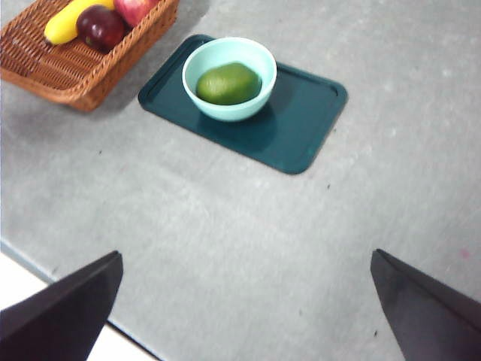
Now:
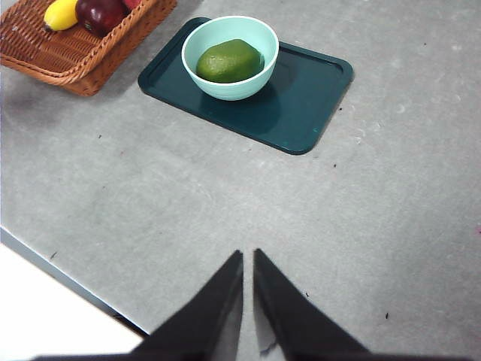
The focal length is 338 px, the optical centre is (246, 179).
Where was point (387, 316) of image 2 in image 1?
[375, 334]
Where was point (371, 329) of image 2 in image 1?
[360, 347]
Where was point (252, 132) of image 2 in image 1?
[249, 152]
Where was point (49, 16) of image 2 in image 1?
[50, 30]
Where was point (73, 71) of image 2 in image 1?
[75, 89]
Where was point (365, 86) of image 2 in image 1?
[358, 109]
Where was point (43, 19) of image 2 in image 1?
[44, 33]
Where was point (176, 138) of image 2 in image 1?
[176, 155]
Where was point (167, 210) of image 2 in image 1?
[166, 227]
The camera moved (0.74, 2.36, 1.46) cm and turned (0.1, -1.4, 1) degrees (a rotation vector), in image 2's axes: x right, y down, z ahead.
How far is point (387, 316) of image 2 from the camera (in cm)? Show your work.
Match in image 1: (375, 334)
Lens distortion: small
With the camera's turn undone = (375, 334) rotated by (-0.1, 1.4, -1) degrees = (387, 334)
Disparity in y = 334 − 316 = 18 px
Pixels from centre = 334 − 179 = 155 px
Depth = (focal length × move down − pixels from centre × move ahead) ÷ disparity = (338 × 2.36 − 155 × 1.46) ÷ 18 = (797.68 − 226.3) ÷ 18 = 571.38 ÷ 18 = 31.7 cm
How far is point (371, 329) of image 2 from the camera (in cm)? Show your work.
Match in image 1: (360, 347)
Lens distortion: small
With the camera's turn undone = (360, 347) rotated by (-0.1, 1.4, -1) degrees = (372, 347)
Disparity in y = 347 − 329 = 18 px
Pixels from centre = 347 − 179 = 168 px
Depth = (focal length × move down − pixels from centre × move ahead) ÷ disparity = (338 × 2.36 − 168 × 1.46) ÷ 18 = (797.68 − 245.28) ÷ 18 = 552.4 ÷ 18 = 30.7 cm
